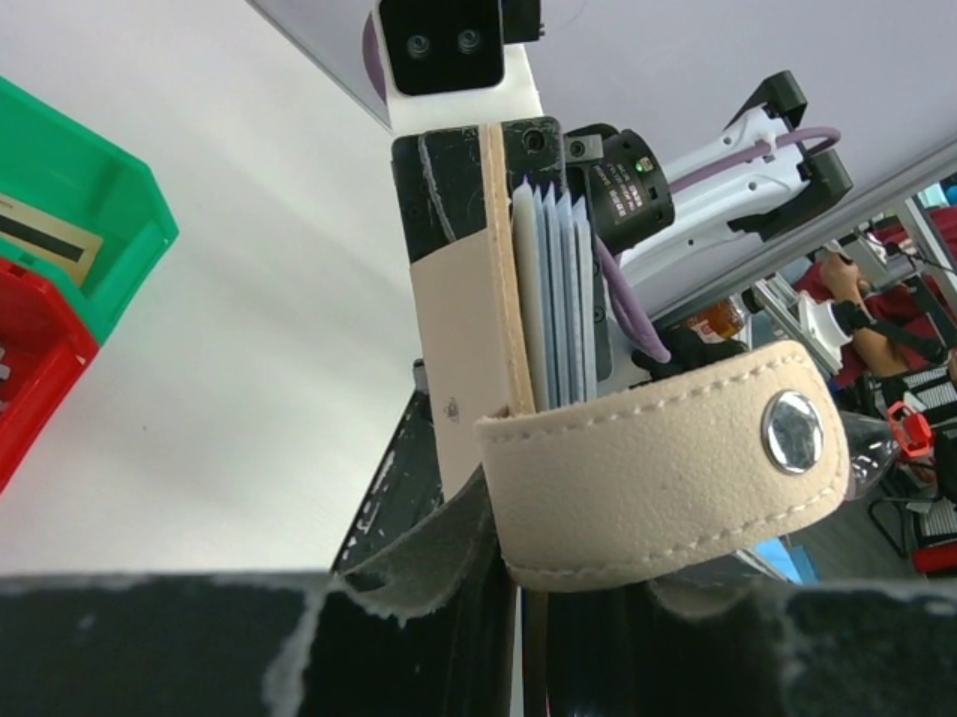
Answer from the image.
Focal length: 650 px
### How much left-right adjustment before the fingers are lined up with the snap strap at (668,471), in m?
right by 0.013

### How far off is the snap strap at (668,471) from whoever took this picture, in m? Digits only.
0.072

